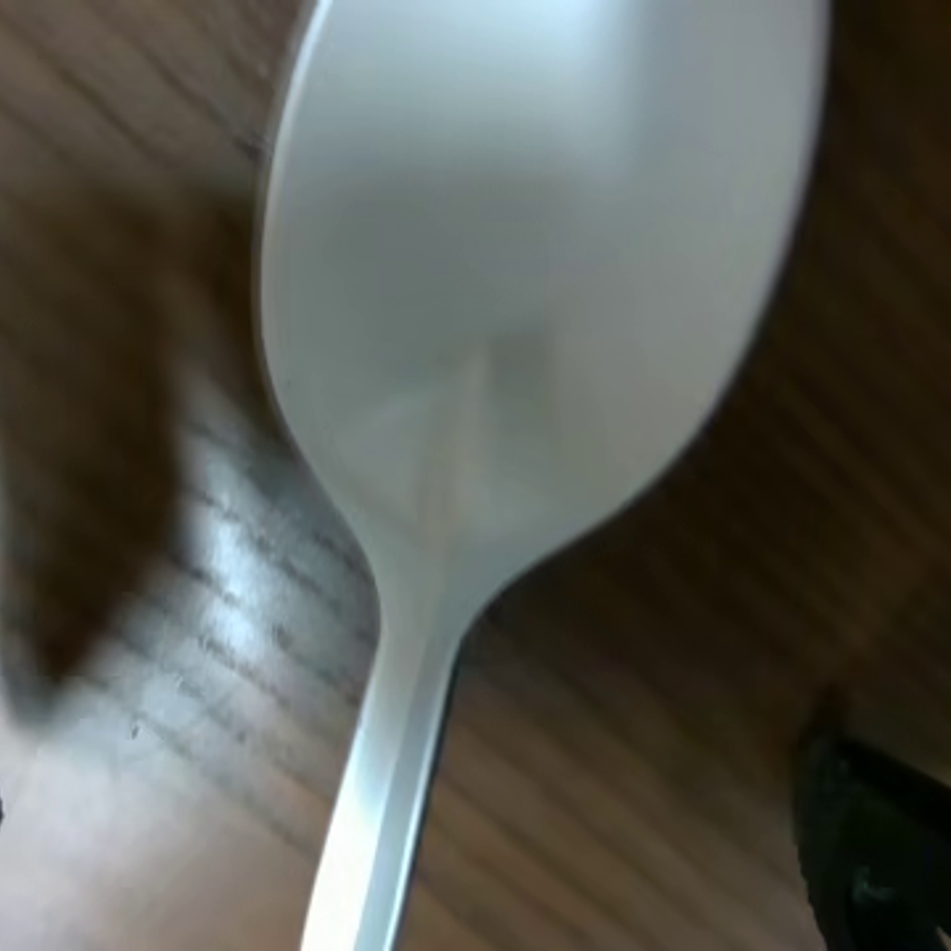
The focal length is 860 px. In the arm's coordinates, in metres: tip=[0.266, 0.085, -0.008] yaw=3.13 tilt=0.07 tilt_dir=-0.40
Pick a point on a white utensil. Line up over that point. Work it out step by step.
White utensil: pixel (542, 159)
Where the gripper would land: (376, 752)
Gap right in the image ≈ 0.013 m
Gap up in the image ≈ 0.065 m
Image right, in the arm's axes = (cos(yaw), sin(yaw)) = (cos(3.13), sin(3.13)) = (-1.000, 0.012)
Image up, in the arm's axes = (-sin(yaw), cos(yaw)) = (-0.012, -1.000)
Move = gap right · image right + gap up · image up = 0.013 · (-1.000, 0.012) + 0.065 · (-0.012, -1.000) = (-0.014, -0.065) m
Target = tip + move = (0.266, 0.085) + (-0.014, -0.065) = (0.252, 0.020) m
Distance to move = √((-0.014)² + (-0.065)²) = 0.066 m
Already lined up (within 0.02 m)? 0.066 ≥ 0.02, so no
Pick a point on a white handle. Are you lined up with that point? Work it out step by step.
White handle: pixel (360, 873)
Where the gripper would land: (376, 752)
Gap right in the image ≈ -0.002 m
Gap up in the image ≈ -0.021 m
Image right, in the arm's axes = (cos(yaw), sin(yaw)) = (cos(3.13), sin(3.13)) = (-1.000, 0.012)
Image up, in the arm's axes = (-sin(yaw), cos(yaw)) = (-0.012, -1.000)
Move = gap right · image right + gap up · image up = -0.002 · (-1.000, 0.012) + (-0.021) · (-0.012, -1.000) = (0.002, 0.021) m
Target = tip + move = (0.266, 0.085) + (0.002, 0.021) = (0.268, 0.106) m
Distance to move = √(0.002² + 0.021²) = 0.021 m
Lined up (within 0.02 m)? 0.021 ≥ 0.02, so no
